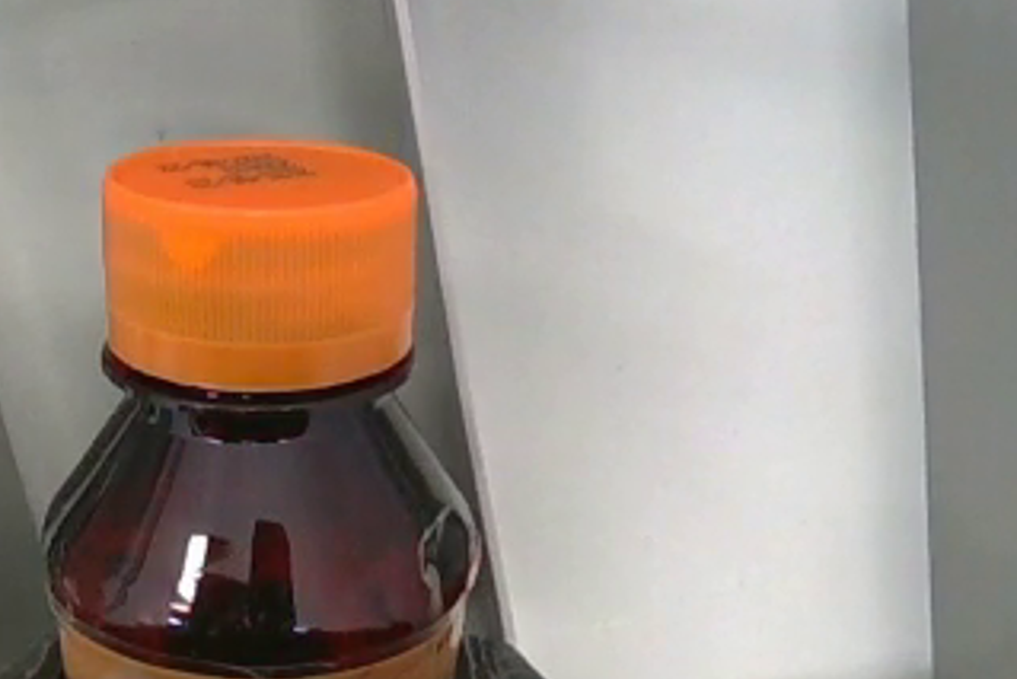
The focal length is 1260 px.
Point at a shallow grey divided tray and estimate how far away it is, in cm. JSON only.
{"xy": [722, 27], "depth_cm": 16.0}
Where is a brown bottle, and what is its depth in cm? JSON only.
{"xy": [259, 533], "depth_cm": 11.3}
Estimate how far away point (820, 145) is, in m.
0.165
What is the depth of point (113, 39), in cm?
16.3
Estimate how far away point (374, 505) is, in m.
0.117
